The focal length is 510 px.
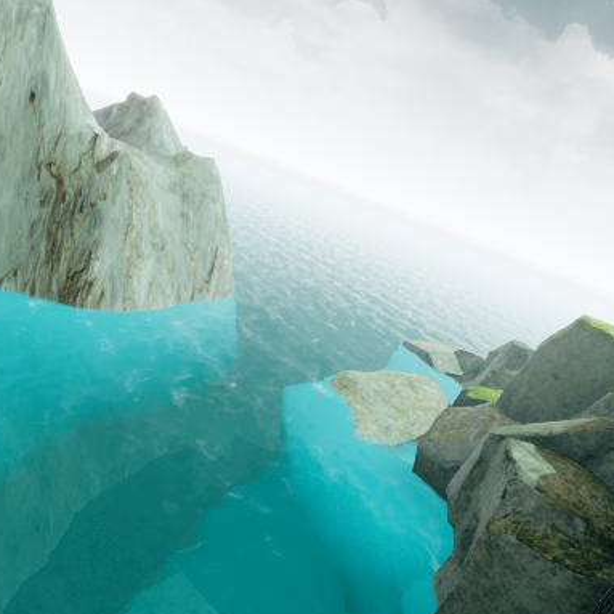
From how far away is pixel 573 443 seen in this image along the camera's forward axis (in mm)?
12875

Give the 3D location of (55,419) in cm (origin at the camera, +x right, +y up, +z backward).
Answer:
(-954, -426, -1827)

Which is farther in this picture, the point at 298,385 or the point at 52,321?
the point at 298,385

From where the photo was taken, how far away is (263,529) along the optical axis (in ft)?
57.7

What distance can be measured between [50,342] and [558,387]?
63.3 ft

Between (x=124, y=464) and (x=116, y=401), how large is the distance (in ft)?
9.23

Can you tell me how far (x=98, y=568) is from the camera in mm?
18674

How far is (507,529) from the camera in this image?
1049 centimetres

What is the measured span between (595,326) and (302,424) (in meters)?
11.4

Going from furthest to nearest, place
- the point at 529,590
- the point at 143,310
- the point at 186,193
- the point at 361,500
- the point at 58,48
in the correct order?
the point at 186,193 → the point at 143,310 → the point at 58,48 → the point at 361,500 → the point at 529,590

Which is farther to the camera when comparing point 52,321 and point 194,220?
point 194,220

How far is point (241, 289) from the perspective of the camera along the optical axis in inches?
2448

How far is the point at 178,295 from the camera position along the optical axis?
24678mm

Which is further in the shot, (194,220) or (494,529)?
(194,220)

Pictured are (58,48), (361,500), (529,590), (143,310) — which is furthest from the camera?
(143,310)

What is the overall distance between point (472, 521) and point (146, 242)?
54.7ft

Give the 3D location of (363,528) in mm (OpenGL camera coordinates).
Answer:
(1791, -7249, -16330)

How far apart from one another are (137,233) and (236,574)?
548 inches

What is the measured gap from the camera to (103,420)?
20689mm

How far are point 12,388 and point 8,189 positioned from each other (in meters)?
7.31

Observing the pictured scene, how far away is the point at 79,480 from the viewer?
19352 millimetres

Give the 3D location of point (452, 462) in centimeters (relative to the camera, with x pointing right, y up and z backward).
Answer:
(469, -513, -1682)

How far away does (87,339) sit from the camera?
65.9 feet
